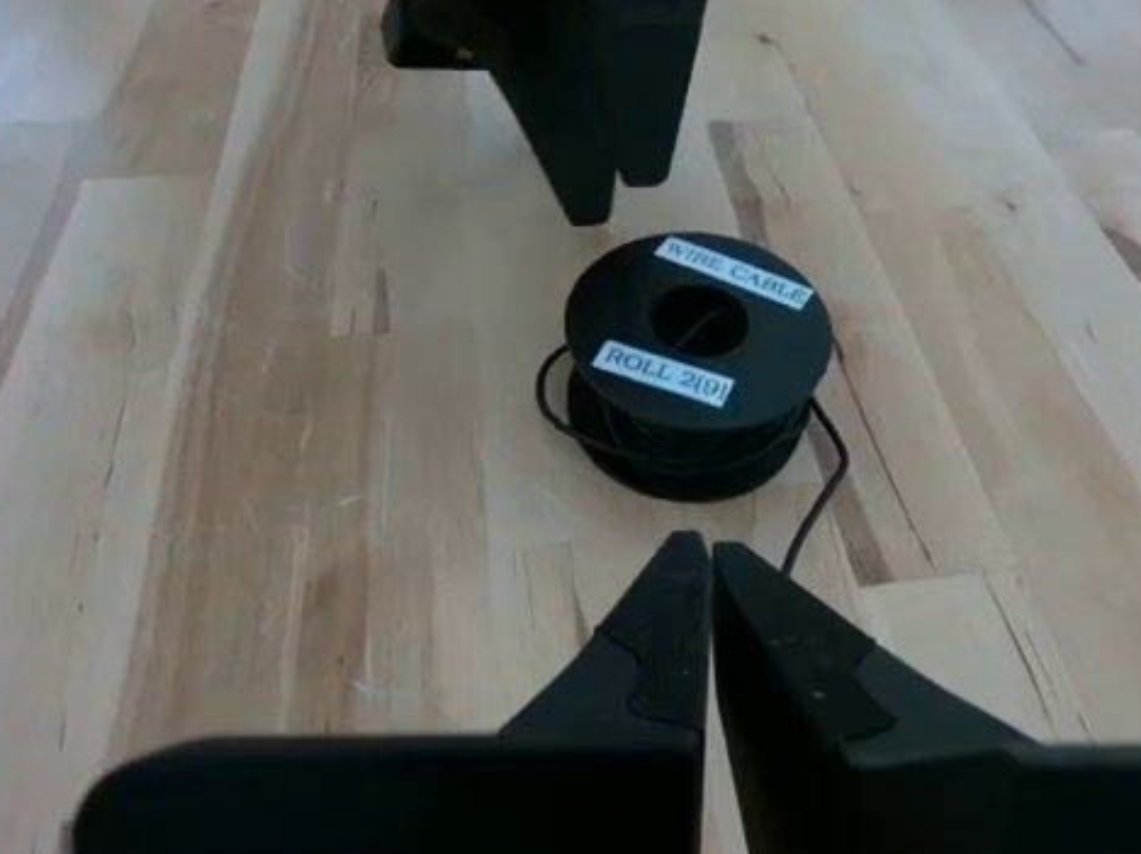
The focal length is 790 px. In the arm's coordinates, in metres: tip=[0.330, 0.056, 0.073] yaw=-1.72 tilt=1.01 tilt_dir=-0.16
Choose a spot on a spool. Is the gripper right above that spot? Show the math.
Spool: pixel (699, 358)
Going straight down, the gripper lands at: (682, 739)
Gap right in the image ≈ 0.004 m
Gap up in the image ≈ 0.080 m
Image right, in the arm's axes = (cos(yaw), sin(yaw)) = (cos(-1.72), sin(-1.72)) = (-0.149, -0.989)
Image up, in the arm's axes = (-sin(yaw), cos(yaw)) = (0.989, -0.149)
Move = gap right * image right + gap up * image up = 0.004 * (-0.149, -0.989) + 0.080 * (0.989, -0.149) = (0.079, -0.016) m
Goal = tip + move = (0.330, 0.056) + (0.079, -0.016) = (0.409, 0.040) m
Length of the move = sqrt(0.079^2 + (-0.016)^2) = 0.081 m
Lined up (within 0.02 m)? 0.081 >= 0.02, so no
